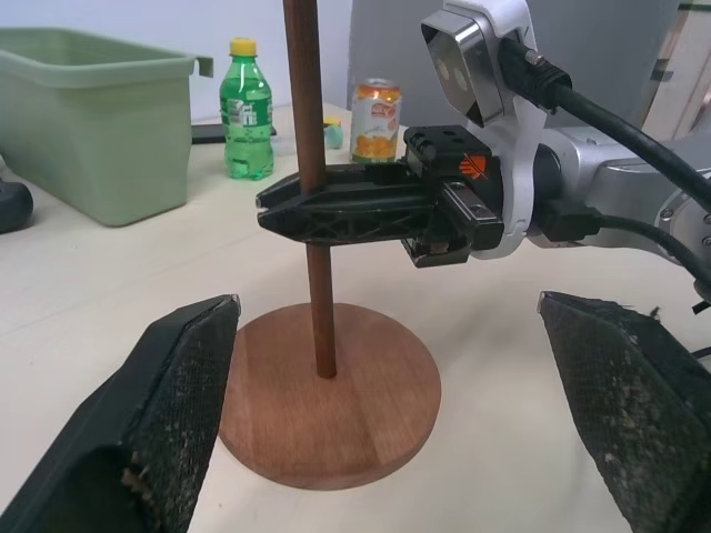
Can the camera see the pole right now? Yes
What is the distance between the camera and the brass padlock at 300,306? I don't see a brass padlock.
